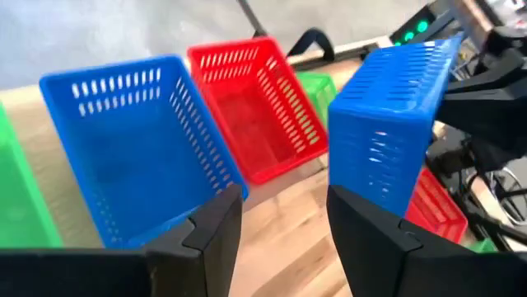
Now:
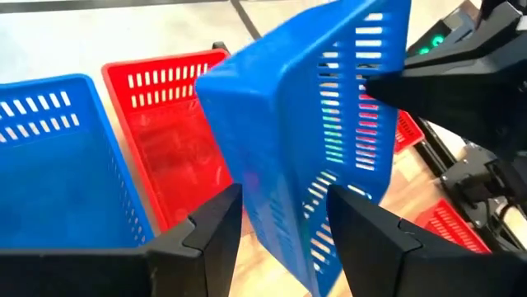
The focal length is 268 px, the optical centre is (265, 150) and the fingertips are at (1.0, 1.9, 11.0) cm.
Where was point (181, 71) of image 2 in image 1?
[237, 55]
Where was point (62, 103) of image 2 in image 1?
[154, 78]
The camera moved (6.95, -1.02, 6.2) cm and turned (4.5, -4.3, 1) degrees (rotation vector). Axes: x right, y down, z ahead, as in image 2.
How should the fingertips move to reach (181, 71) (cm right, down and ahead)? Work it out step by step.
Match in image 1: (237, 55)
Lens distortion: small
With the camera's turn undone = (237, 55) rotated by (-4.5, 4.3, -1) degrees = (256, 79)
Disparity in x = 256 - 181 = 75 px
Pixels from centre = 256 - 265 = -9 px
Depth = (focal length * move right - pixels from centre * move ahead) / disparity = (268 * 6.95 - (-9) * 6.2) / 75 = (1862.6 - (-55.8)) / 75 = 1918.4 / 75 = 25.6 cm
Right of the camera = (x - centre x) * depth / focal length = (181 - 265) * 25.6 / 268 = -8.0 cm
Down from the camera = (y - centre y) * depth / focal length = (71 - 150) * 25.6 / 268 = -7.5 cm
Offset = (right, down, depth) - fingertips = (-8.0, -7.5, 25.6) - (1.0, 1.9, 11.0) = (-9.0, -9.4, 14.6) cm
Between the fingers? no
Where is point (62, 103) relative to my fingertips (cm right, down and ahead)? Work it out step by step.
Match in image 1: (154, 78)
Lens distortion: small
With the camera's turn undone = (154, 78) rotated by (-4.5, 4.3, -1) degrees = (178, 103)
Disparity in x = 178 - 62 = 116 px
Pixels from centre = 178 - 265 = -87 px
Depth = (focal length * move right - pixels from centre * move ahead) / disparity = (268 * 6.95 - (-87) * 6.2) / 116 = (1862.6 - (-539.4)) / 116 = 2402 / 116 = 20.7 cm
Right of the camera: about -15.9 cm
Down from the camera: about -3.7 cm
Offset = (right, down, depth) - fingertips = (-15.9, -3.7, 20.7) - (1.0, 1.9, 11.0) = (-16.9, -5.6, 9.7) cm
Between the fingers? no
